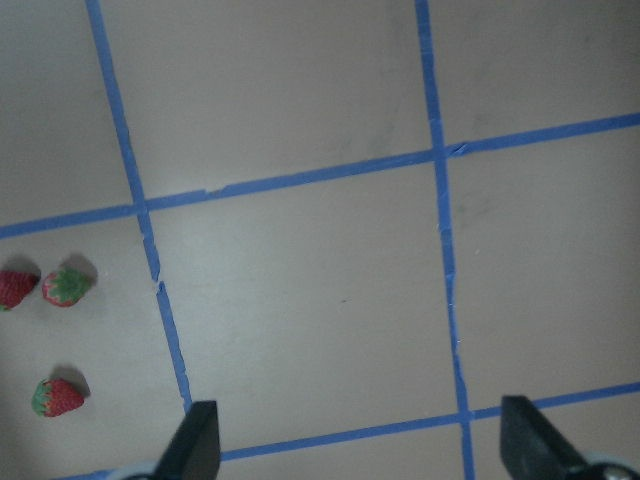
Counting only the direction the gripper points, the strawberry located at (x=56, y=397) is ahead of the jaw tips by 21.4 cm.
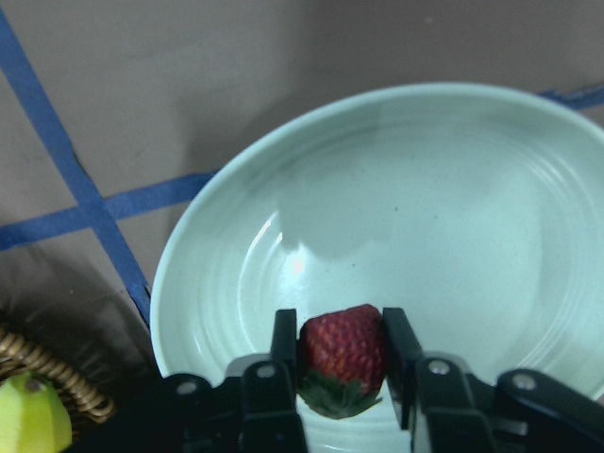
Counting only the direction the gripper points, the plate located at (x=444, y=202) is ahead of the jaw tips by 1.7 cm.
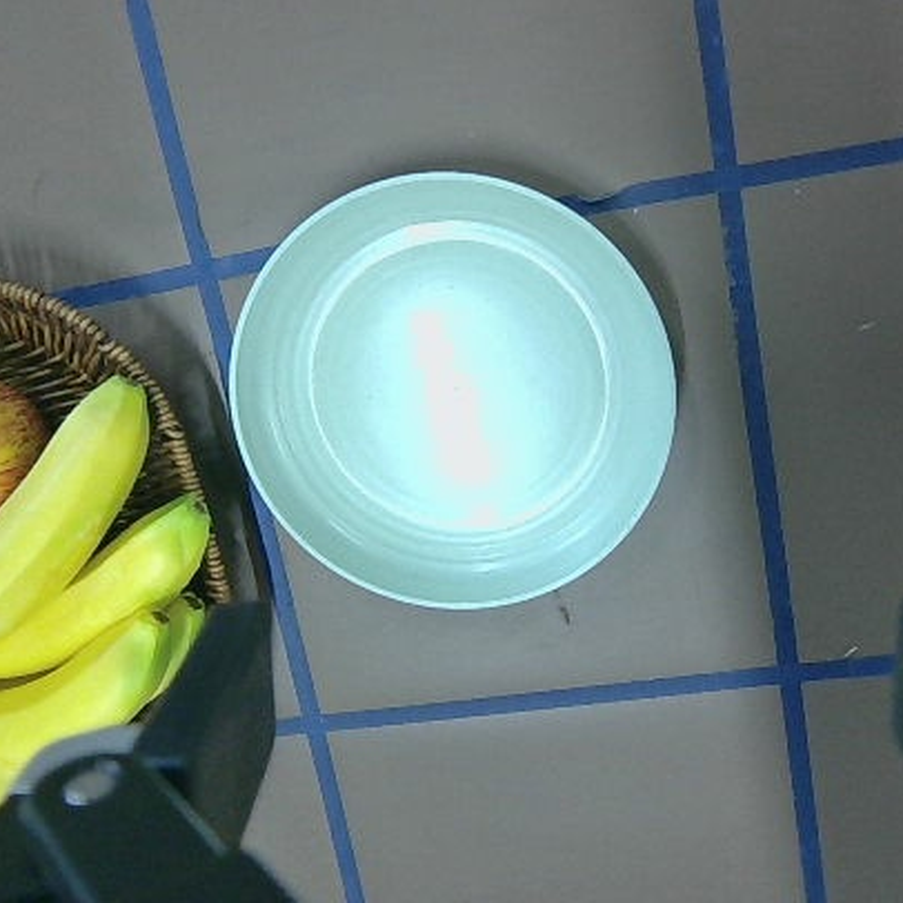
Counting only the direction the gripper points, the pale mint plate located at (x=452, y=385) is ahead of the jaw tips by 30.9 cm.
